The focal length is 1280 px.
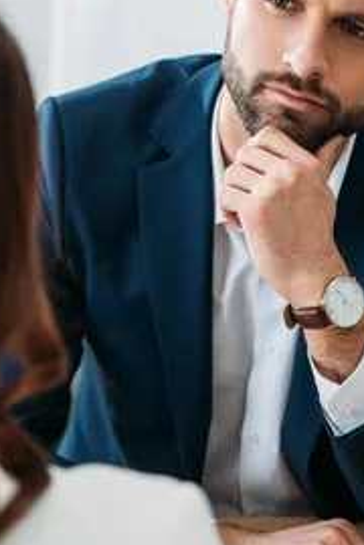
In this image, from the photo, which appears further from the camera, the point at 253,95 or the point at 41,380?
the point at 253,95

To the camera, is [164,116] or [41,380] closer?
[41,380]

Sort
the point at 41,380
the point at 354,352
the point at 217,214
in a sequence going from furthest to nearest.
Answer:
the point at 217,214 → the point at 354,352 → the point at 41,380

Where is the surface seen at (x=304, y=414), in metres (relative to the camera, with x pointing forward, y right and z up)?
(1.53, 0.15, -0.17)

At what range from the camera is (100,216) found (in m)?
1.57

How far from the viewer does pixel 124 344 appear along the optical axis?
1.56m

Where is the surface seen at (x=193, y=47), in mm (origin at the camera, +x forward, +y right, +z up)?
(2240, 19, 383)

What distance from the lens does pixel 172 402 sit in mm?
1550

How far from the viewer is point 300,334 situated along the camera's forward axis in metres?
1.56

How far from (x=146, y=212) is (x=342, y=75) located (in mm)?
284

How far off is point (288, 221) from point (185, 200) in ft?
0.60

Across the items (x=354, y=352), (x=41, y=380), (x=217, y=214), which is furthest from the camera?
(x=217, y=214)

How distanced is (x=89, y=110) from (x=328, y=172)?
307 mm

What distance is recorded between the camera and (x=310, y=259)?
4.65 feet

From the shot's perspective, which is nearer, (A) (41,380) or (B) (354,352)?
(A) (41,380)

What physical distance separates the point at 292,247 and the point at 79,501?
0.84 metres

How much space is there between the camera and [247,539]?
132 cm

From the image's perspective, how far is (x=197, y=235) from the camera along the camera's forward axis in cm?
157

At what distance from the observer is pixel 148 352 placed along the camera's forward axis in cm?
155

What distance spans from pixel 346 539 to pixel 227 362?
370 mm

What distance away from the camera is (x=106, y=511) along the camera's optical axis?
0.62 m

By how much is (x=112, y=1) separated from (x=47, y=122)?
2.20ft

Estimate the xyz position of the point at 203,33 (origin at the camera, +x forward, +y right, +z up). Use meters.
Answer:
(2.24, 0.04, 0.41)
